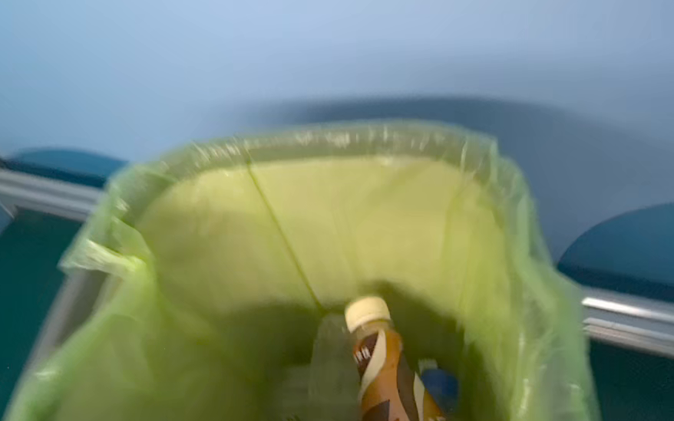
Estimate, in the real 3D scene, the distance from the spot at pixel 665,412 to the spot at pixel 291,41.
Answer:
Just about 44.0 cm.
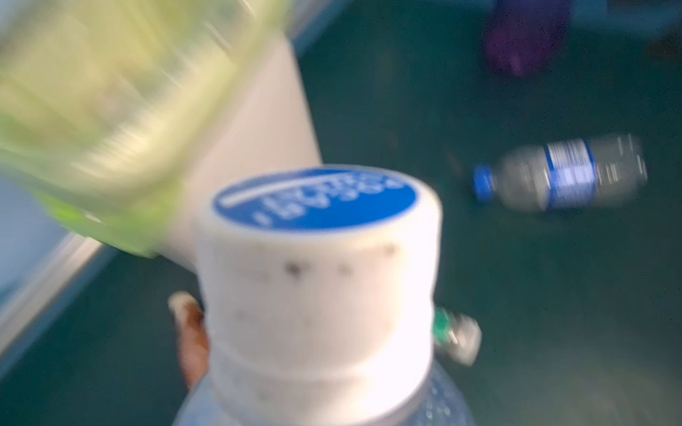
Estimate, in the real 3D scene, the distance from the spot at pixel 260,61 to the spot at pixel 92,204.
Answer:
Just about 14.5 cm.
